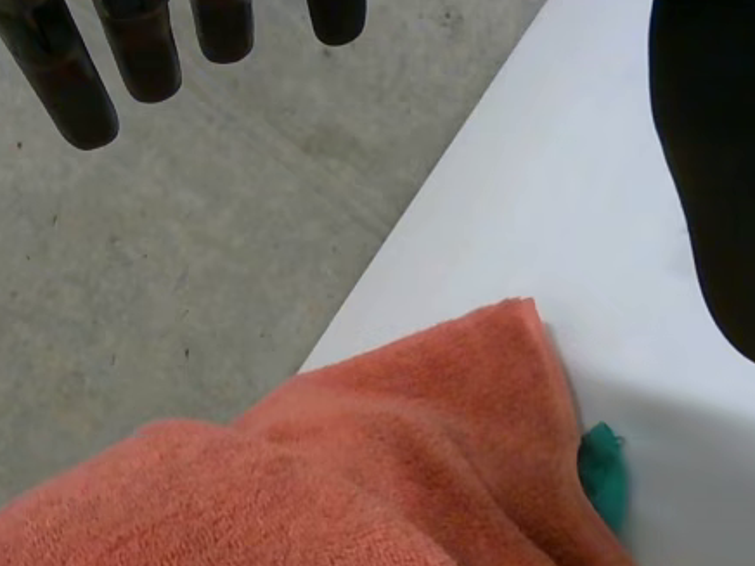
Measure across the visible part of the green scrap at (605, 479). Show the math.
Physical size: about 1.9 cm
Edge pixels: (581, 483), (629, 477)
Size in the image = sqrt((629 - 581)^2 + (483 - 477)^2) = 48 px
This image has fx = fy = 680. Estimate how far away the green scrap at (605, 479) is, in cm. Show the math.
Depth = focal length * physical size / size in the image = 680 * 1.9 / 48 = 26.9 cm
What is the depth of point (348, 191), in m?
0.669
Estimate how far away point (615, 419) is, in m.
0.287
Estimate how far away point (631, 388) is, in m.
0.290
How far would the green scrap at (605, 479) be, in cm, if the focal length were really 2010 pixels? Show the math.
Depth = focal length * physical size / size in the image = 2010 * 1.9 / 48 = 79.6 cm
